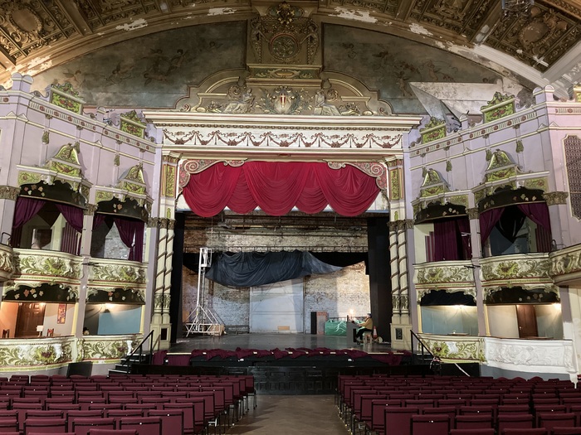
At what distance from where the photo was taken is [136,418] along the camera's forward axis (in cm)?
538

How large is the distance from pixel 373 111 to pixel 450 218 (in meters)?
5.27

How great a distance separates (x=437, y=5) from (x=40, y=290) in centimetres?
1712

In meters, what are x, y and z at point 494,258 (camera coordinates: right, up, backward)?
(6.34, -1.29, -14.01)

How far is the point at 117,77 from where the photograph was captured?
17.9 meters

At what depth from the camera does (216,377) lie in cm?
990

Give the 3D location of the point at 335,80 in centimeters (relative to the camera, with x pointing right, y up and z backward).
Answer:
(186, 562, -1848)

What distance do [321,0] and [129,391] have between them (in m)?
16.2

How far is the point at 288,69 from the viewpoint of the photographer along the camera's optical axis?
59.7 feet

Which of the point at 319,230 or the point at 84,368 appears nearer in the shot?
the point at 84,368

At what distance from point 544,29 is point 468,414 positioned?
1611 centimetres

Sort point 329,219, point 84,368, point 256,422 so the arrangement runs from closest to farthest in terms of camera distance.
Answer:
point 256,422 < point 84,368 < point 329,219

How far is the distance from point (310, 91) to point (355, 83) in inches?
74.7

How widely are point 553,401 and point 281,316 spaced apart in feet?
63.7

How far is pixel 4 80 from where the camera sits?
1653 centimetres

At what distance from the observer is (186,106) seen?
17906 millimetres

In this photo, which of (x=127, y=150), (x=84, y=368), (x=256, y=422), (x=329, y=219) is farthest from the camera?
(x=329, y=219)

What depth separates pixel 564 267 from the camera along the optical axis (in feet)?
38.2

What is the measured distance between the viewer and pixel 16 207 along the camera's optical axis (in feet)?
42.4

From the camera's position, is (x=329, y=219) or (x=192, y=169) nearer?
(x=192, y=169)

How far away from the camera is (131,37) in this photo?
60.1ft

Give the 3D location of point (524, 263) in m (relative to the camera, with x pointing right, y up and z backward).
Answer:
(6.87, -1.34, -13.23)

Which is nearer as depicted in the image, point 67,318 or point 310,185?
point 67,318
